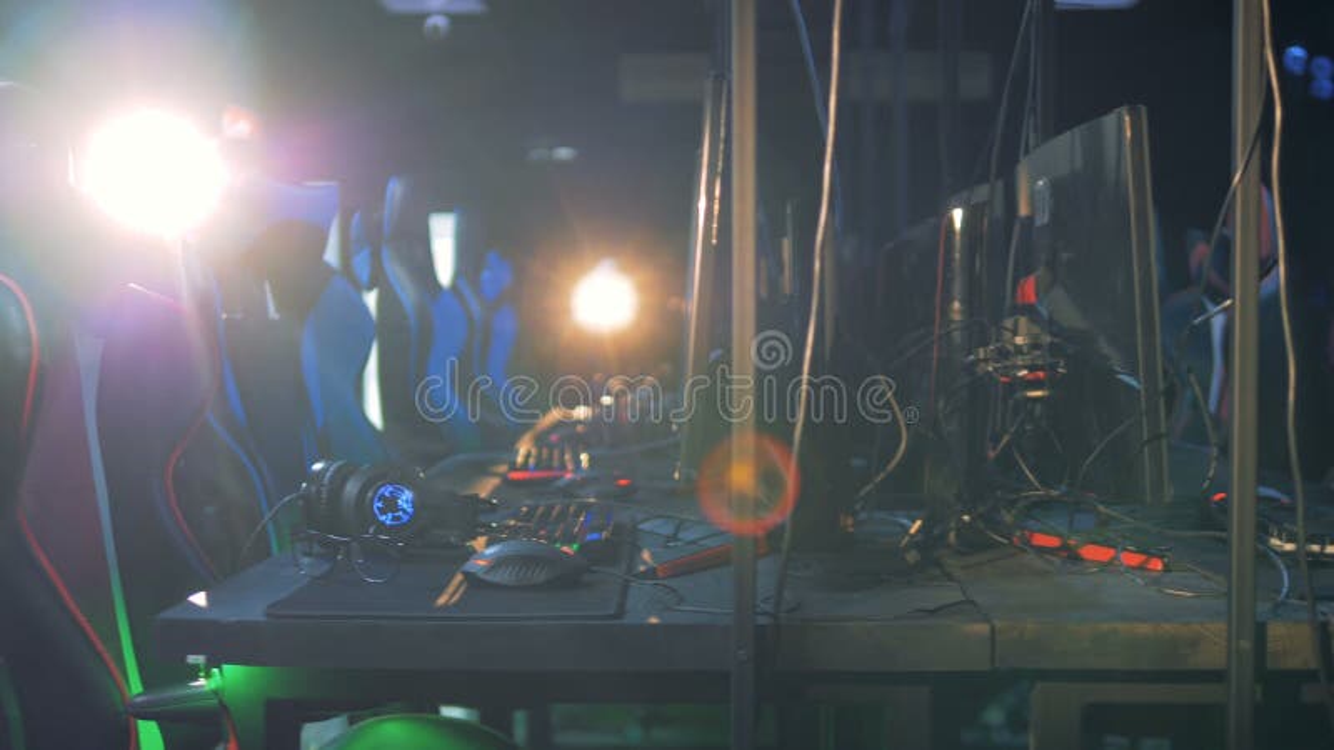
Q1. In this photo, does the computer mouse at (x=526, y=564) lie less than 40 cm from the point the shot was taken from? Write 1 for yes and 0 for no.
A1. 0

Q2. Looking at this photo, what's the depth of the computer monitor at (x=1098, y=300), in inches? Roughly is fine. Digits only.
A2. 44

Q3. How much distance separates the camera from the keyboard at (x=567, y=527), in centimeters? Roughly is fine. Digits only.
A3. 120

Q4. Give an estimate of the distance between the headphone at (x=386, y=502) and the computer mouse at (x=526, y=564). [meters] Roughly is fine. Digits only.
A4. 0.20

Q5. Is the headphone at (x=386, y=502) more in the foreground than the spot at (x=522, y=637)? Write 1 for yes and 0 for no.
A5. 0

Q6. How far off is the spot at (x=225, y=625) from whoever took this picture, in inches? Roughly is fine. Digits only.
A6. 37

